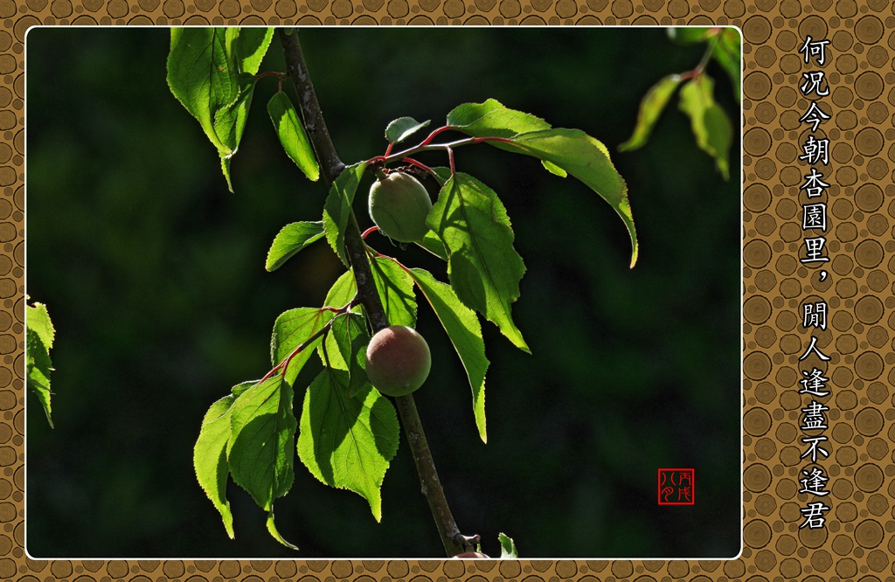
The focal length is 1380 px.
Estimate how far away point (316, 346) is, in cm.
64.7
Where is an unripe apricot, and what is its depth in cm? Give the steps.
Pixel: (398, 360)
Edge pixels: (395, 395), (401, 325)
Size in pixels = sqrt((401 - 395)**2 + (395 - 325)**2) = 70 px
Physical size ~ 3.0 cm
Distance = focal length * physical size / size in pixels = 1380 * 3.0 / 70 = 59.1 cm
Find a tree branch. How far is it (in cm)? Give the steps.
Pixel: (371, 297)
Edge pixels: (281, 29), (453, 555)
Size in pixels = sqrt((453 - 281)**2 + (555 - 29)**2) = 553 px
Physical size ~ 24.0 cm
Distance = focal length * physical size / size in pixels = 1380 * 24.0 / 553 = 59.9 cm
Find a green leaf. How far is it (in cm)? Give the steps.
Pixel: (480, 251)
Edge pixels: (442, 169), (526, 351)
Size in pixels = sqrt((526 - 442)**2 + (351 - 169)**2) = 200 px
Physical size ~ 8.5 cm
Distance = focal length * physical size / size in pixels = 1380 * 8.5 / 200 = 58.6 cm
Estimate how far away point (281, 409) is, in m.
0.619
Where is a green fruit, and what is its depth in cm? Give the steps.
Pixel: (400, 207)
Edge pixels: (387, 176), (413, 242)
Size in pixels = sqrt((413 - 387)**2 + (242 - 176)**2) = 71 px
Physical size ~ 3.1 cm
Distance = focal length * physical size / size in pixels = 1380 * 3.1 / 71 = 60.3 cm
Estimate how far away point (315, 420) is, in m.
0.643
